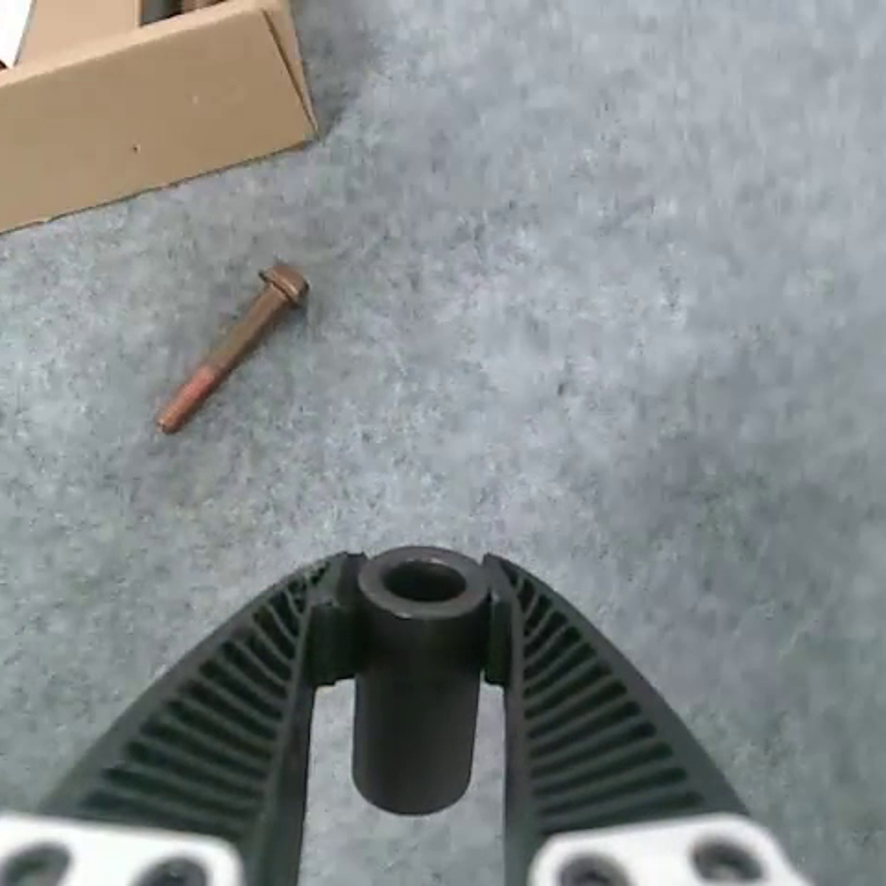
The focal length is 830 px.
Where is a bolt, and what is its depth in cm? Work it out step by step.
Location: (285, 290)
Endpoints: (159, 414), (298, 271)
Size in the image = √((298 − 159)² + (414 − 271)²) = 199 px
True size ≈ 7.2 cm
Depth = focal length × true size / size in the image = 830 × 7.2 / 199 = 30.0 cm
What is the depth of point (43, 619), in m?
0.284
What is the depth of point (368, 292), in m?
0.315
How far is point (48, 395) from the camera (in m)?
0.315
